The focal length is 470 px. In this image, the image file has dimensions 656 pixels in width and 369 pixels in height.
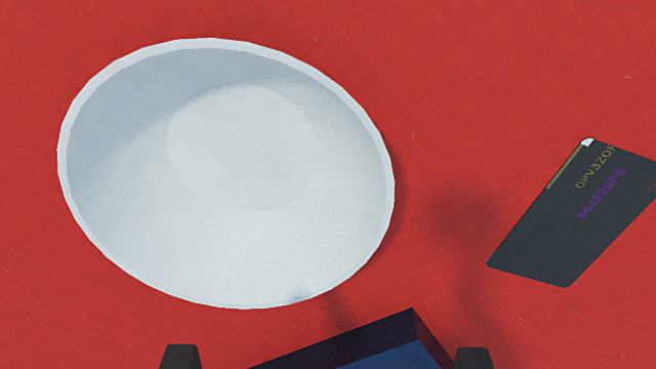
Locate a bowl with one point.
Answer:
(226, 173)

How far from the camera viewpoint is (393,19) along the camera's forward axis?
0.583ft

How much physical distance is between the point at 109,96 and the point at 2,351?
0.768 ft

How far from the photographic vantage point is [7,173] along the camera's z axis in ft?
0.719

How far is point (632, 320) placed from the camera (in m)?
0.281

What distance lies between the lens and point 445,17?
0.177 meters

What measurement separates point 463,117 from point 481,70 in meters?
0.022

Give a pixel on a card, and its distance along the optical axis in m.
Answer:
[577, 214], 0.232 m

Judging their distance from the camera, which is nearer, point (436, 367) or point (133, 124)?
point (133, 124)

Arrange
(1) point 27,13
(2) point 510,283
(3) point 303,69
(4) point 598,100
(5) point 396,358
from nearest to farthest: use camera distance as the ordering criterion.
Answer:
(3) point 303,69, (1) point 27,13, (4) point 598,100, (2) point 510,283, (5) point 396,358

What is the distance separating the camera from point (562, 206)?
0.753 ft

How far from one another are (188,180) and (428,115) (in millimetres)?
113

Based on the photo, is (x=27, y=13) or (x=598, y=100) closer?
(x=27, y=13)

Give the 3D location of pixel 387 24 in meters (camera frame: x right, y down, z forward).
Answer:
(0.023, -0.062, 0.179)

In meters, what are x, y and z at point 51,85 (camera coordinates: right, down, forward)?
(-0.115, -0.041, 0.193)

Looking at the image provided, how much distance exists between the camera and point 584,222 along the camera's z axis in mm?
236

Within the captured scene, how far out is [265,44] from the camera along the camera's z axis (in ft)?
0.601

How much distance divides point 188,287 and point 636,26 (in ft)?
0.704

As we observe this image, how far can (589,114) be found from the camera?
201 millimetres
